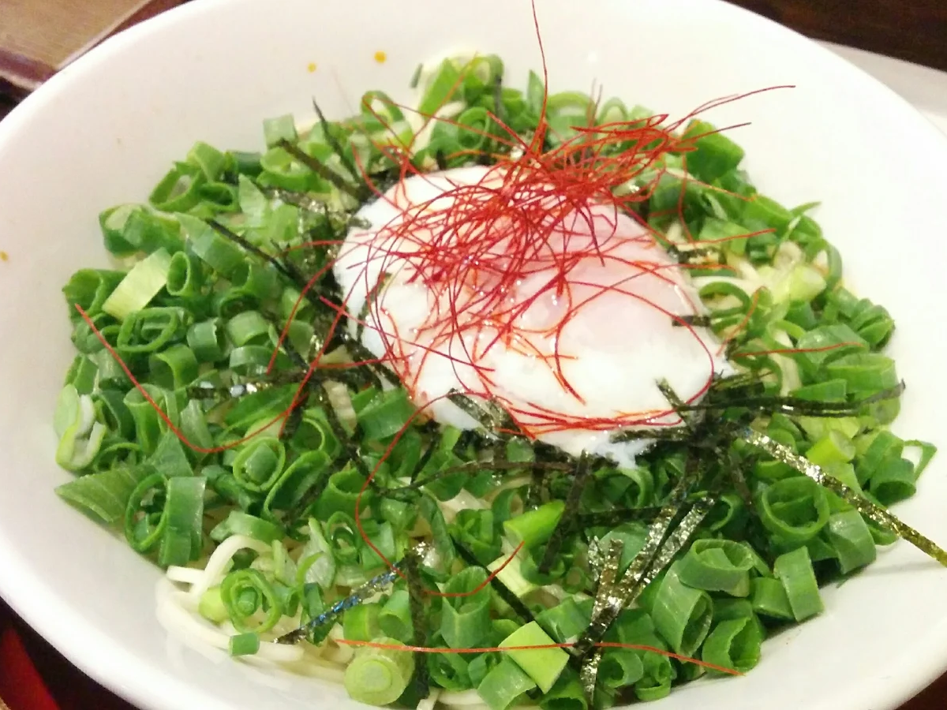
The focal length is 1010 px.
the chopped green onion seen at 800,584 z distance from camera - 141 mm
